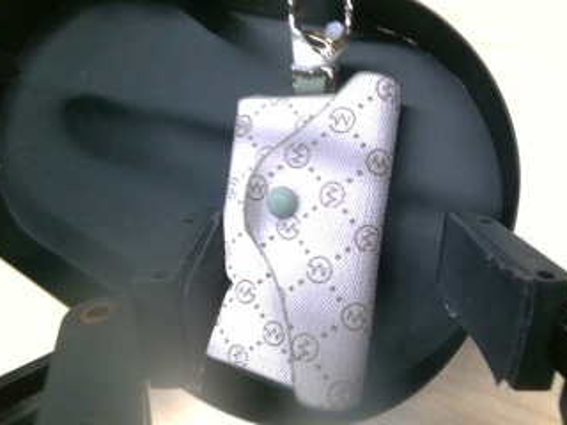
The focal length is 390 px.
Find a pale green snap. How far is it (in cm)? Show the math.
Location: (280, 202)
Endpoints: (271, 191), (293, 213)
Span in pixels = sqrt((293 - 271)**2 + (213 - 191)**2) = 31 px
True span ~ 1.1 cm
Depth = focal length * true span / span in pixels = 390 * 1.1 / 31 = 13.8 cm
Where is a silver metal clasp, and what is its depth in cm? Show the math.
Location: (319, 41)
Endpoints: (293, 46), (344, 46)
Span in pixels = 344 - 293 = 51 px
True span ~ 1.9 cm
Depth = focal length * true span / span in pixels = 390 * 1.9 / 51 = 14.5 cm
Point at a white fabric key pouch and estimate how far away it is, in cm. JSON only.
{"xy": [309, 239], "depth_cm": 13.0}
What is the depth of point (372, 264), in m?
0.128
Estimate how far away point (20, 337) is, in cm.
20.9
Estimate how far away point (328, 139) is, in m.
0.130
